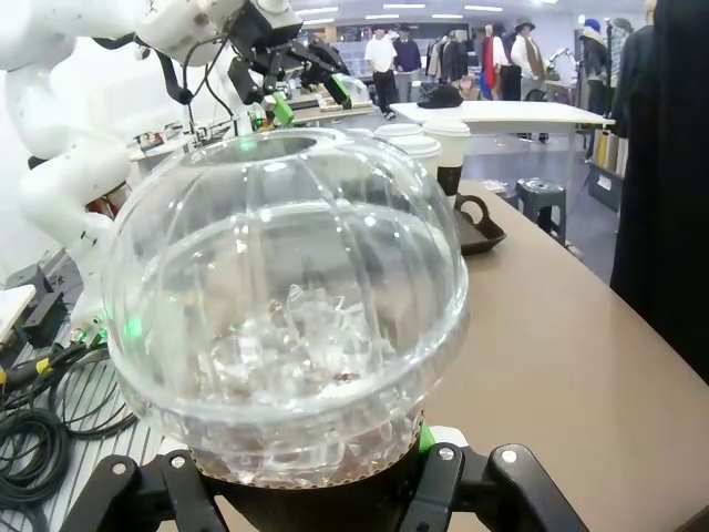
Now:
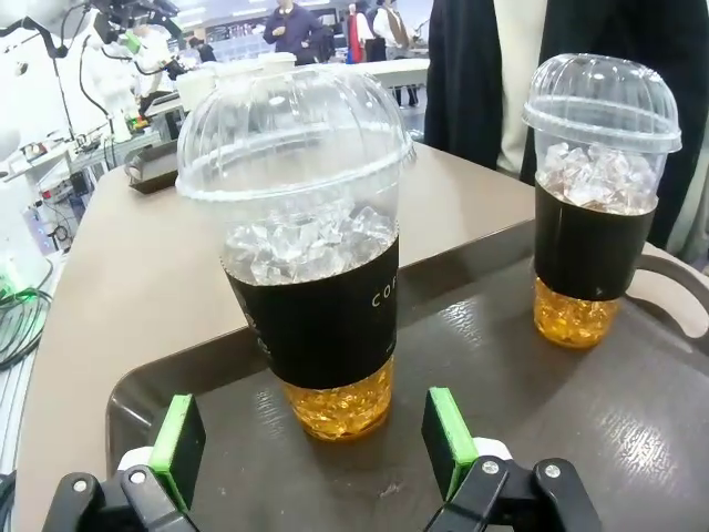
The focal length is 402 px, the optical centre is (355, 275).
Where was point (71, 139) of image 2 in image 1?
[191, 132]
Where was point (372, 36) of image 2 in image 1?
[508, 62]
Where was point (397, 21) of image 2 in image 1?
[534, 51]
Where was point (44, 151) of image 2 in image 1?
[161, 141]
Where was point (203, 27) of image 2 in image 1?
[334, 25]
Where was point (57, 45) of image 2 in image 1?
[179, 82]
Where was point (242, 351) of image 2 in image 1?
out of view
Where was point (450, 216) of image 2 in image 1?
[644, 452]
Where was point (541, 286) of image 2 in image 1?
out of view
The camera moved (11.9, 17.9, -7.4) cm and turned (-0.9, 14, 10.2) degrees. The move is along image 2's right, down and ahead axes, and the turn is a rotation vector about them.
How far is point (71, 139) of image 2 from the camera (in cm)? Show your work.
Same point in image 1: (191, 132)
Lens distortion: too large to triangulate
Depth by eye ≈ 203.2 cm
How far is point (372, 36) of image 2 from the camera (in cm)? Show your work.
Same point in image 1: (508, 62)
Lens distortion: too large to triangulate
Depth by eye ≈ 493.0 cm
